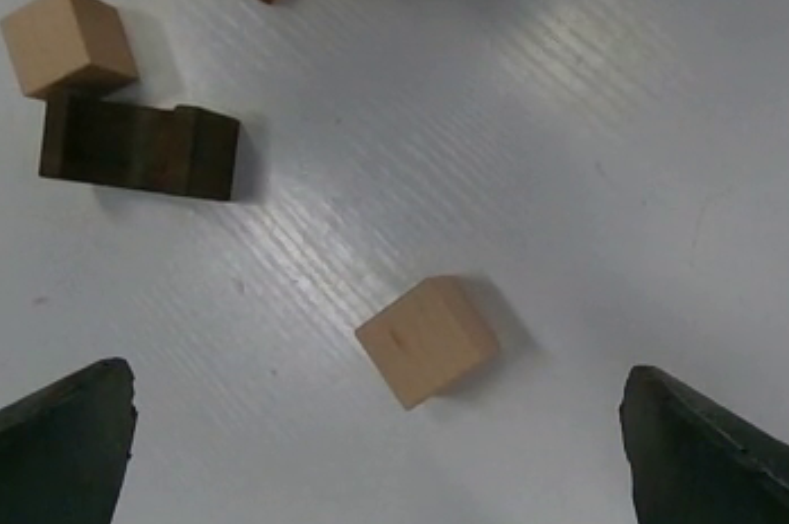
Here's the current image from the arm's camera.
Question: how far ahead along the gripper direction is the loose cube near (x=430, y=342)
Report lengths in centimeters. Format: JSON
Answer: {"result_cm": 7.3}

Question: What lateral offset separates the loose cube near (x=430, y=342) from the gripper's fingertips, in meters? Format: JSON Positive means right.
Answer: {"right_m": 0.012}

